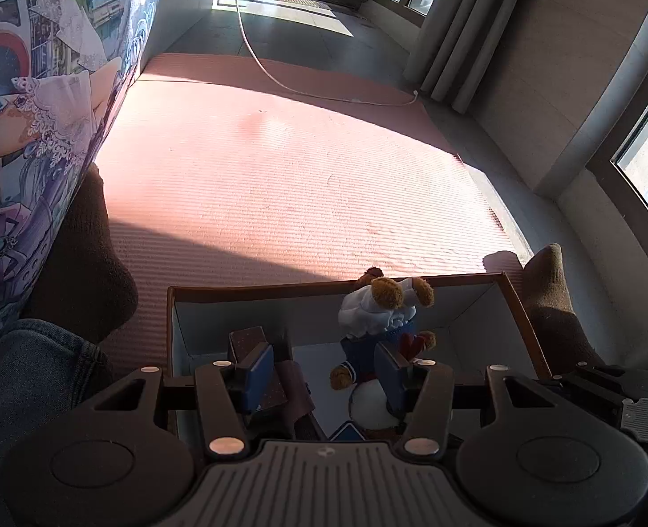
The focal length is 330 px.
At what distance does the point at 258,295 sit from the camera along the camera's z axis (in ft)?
0.71

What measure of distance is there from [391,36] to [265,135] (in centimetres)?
144.8

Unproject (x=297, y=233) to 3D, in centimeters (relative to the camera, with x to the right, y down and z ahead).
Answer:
(-3.2, -3.6, 40.3)

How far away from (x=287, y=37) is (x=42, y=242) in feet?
3.69

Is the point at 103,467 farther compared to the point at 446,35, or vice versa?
the point at 446,35

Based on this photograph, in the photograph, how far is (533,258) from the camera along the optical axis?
467mm

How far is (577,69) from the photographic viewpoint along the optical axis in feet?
1.77

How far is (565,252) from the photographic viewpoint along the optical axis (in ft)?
2.01

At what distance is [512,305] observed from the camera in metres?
0.28

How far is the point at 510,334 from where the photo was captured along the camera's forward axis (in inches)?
10.95

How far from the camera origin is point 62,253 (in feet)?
0.76

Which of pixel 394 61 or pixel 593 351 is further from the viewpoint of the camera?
pixel 394 61

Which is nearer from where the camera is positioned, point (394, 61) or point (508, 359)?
point (508, 359)

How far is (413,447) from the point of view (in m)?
0.06

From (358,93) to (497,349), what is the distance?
65.4 cm

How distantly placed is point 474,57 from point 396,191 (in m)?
0.64

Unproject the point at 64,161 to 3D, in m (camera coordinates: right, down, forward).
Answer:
(-0.167, -0.068, 0.161)

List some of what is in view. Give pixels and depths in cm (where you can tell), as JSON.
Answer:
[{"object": "white cable", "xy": [265, 71]}, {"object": "pink ribbed floor mat", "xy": [279, 173], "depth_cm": 46.1}]
